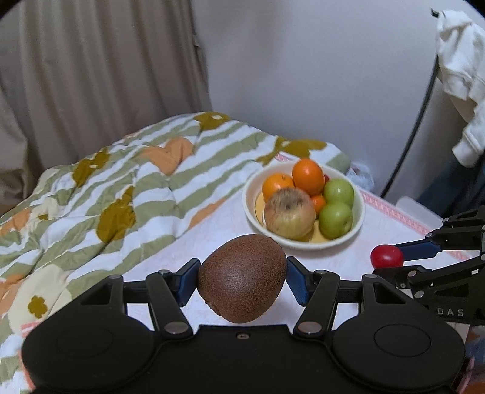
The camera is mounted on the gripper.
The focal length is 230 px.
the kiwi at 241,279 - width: 60 millimeters
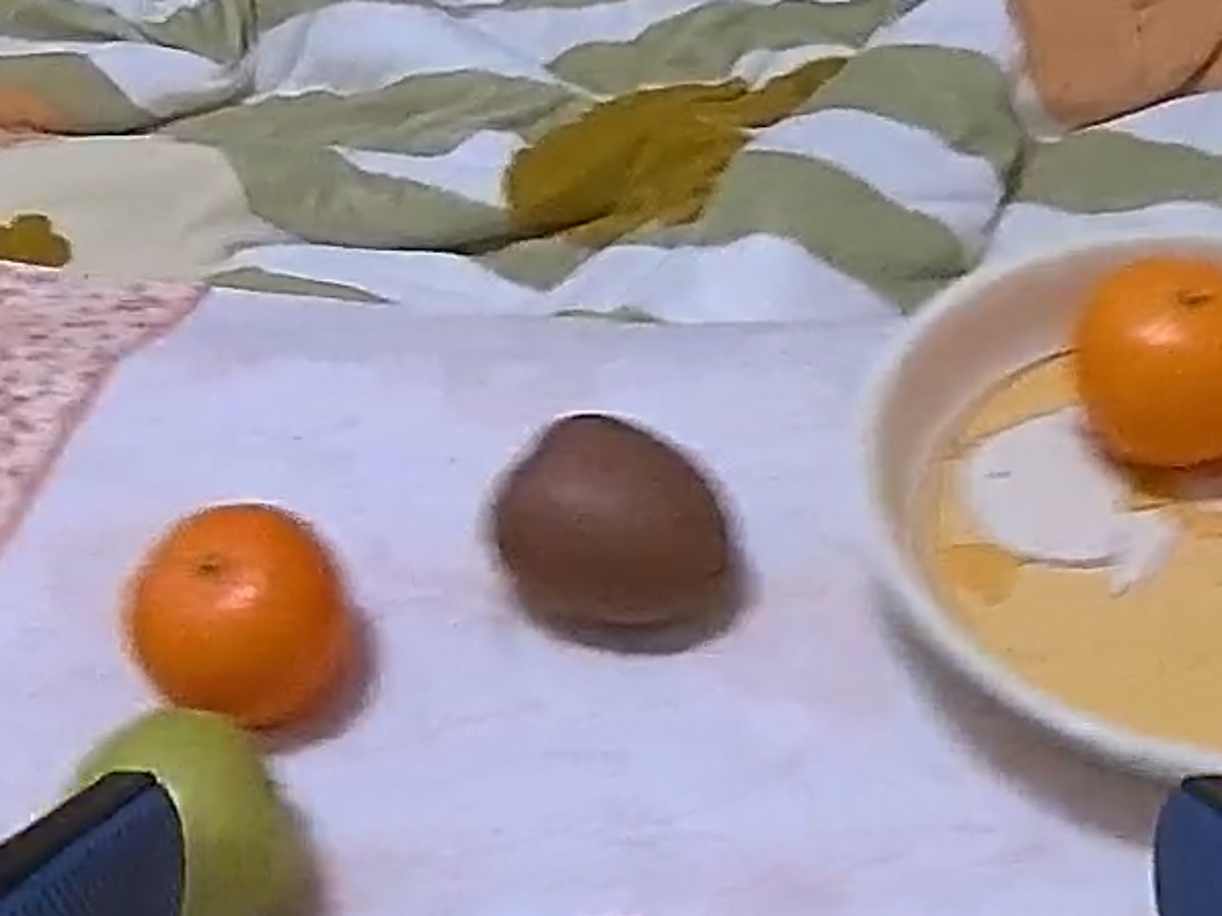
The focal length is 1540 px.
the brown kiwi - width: 61 millimeters
